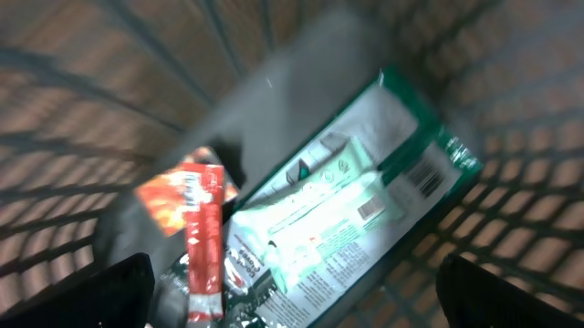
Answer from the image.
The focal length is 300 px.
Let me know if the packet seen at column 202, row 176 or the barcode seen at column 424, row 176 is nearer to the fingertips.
the packet
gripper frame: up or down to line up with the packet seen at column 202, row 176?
down
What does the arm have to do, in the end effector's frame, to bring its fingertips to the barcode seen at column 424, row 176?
12.9 cm right, 6.7 cm down and 18.6 cm forward
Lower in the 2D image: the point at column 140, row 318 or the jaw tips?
the point at column 140, row 318
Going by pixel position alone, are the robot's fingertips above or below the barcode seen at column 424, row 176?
below
